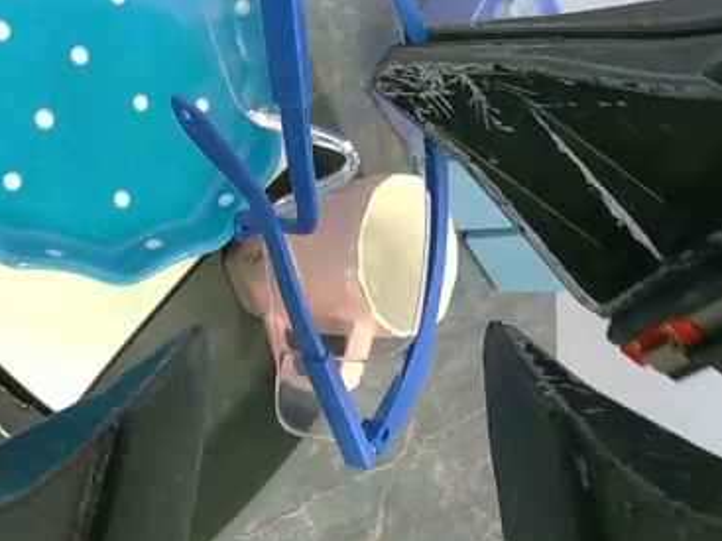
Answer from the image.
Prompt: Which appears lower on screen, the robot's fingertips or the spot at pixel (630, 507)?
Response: The spot at pixel (630, 507).

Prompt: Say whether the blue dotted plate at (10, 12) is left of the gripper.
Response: Yes.

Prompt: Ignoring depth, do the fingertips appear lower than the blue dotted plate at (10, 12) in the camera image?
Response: Yes.

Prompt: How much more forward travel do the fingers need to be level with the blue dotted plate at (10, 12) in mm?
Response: 185

